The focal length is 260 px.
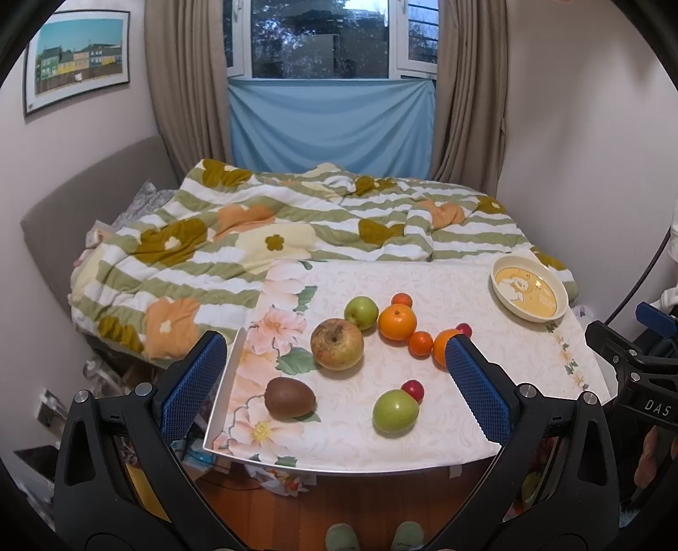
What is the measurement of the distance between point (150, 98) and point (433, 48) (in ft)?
5.936

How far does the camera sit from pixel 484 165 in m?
1.416

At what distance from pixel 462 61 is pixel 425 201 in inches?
35.19

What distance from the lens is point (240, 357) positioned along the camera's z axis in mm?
353

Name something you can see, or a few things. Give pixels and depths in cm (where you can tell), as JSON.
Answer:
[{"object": "kiwi", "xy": [290, 399], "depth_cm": 27.8}, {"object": "wooden floor", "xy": [339, 500]}, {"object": "large yellow-red apple", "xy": [337, 343], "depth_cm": 32.2}, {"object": "green apple", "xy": [395, 411], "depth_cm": 25.3}, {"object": "white floral table", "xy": [424, 288], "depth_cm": 47.8}, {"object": "red cherry tomato", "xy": [412, 389], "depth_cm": 29.6}]

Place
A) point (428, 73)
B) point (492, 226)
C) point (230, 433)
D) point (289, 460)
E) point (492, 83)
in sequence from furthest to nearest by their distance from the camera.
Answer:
point (428, 73) → point (492, 83) → point (492, 226) → point (230, 433) → point (289, 460)

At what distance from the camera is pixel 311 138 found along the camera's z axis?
1529mm

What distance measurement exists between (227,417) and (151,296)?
24.75 inches

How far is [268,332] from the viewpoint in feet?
1.313

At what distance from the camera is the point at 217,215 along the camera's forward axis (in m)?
0.957

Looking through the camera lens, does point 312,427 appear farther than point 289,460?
Yes

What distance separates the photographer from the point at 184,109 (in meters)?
1.167

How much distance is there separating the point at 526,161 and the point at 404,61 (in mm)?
928

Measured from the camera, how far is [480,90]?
3.682 feet

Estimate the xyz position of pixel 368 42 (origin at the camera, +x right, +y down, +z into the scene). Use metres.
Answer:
(0.187, -1.303, 1.160)

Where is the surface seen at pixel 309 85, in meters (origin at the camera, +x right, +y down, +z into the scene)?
(-0.166, -1.052, 1.327)

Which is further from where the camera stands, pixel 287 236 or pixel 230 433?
pixel 287 236

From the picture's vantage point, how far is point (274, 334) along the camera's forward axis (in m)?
0.397
